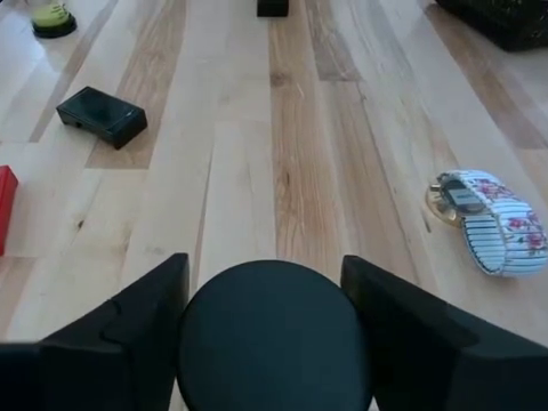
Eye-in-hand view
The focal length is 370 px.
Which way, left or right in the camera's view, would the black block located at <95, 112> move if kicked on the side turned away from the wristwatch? right
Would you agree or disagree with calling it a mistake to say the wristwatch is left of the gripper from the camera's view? agree
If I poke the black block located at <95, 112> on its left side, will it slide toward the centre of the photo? yes
